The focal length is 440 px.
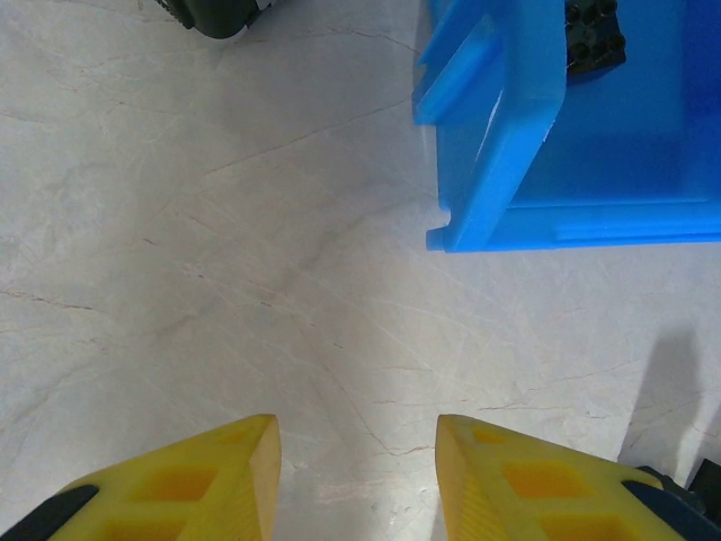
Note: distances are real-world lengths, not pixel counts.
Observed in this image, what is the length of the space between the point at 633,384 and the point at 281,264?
191mm

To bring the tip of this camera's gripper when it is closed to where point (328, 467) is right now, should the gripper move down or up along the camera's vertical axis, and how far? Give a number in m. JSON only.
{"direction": "down", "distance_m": 0.059}

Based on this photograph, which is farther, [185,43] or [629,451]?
[629,451]

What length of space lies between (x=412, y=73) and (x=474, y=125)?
0.252 ft

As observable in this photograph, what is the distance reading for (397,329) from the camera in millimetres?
213

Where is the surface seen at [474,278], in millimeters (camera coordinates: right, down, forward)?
(59, 3, 216)

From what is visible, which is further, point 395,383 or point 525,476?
point 395,383

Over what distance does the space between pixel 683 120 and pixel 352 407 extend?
217 mm

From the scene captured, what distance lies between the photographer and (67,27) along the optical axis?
19.1 cm

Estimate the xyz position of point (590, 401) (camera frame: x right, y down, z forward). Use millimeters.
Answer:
(122, 67, 225)

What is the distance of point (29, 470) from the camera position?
199 mm

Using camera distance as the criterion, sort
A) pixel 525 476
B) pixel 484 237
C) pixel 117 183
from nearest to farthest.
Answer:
pixel 525 476 < pixel 484 237 < pixel 117 183

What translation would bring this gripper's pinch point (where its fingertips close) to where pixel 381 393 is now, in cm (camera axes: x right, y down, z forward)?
(1.2, 2.4, 12.1)

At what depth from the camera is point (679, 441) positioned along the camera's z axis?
231 millimetres

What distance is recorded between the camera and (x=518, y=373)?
0.22 meters

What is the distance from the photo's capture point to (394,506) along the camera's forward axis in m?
0.22

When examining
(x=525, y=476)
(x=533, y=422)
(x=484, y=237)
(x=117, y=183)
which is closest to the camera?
(x=525, y=476)

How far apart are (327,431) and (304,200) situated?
11.0 cm

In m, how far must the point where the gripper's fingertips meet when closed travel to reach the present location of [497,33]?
0.10

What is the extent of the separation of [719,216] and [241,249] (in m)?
0.19

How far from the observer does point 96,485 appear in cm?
6.4

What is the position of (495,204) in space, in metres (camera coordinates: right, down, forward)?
(0.042, -0.020, 0.133)

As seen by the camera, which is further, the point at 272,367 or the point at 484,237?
the point at 272,367

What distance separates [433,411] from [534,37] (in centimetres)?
16.9

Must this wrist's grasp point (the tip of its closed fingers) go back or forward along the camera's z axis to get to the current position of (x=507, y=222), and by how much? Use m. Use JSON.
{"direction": "forward", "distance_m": 0.063}

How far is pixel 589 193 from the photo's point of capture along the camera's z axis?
0.22 metres

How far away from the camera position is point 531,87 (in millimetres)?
101
